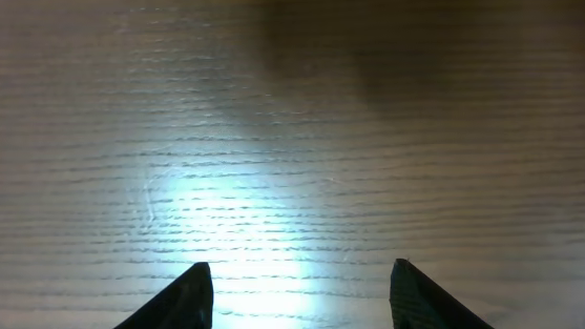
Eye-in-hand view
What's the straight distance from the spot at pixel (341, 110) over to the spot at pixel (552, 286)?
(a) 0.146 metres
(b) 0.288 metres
(a) 0.146 metres
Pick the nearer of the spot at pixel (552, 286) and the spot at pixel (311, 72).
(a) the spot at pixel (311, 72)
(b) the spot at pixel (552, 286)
(a) the spot at pixel (311, 72)
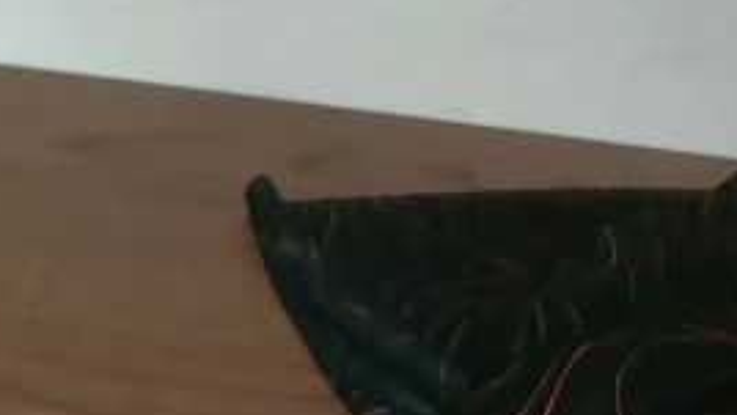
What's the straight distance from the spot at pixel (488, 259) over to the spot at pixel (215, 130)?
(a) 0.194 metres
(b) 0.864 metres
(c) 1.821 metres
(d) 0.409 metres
(a) 0.194 metres
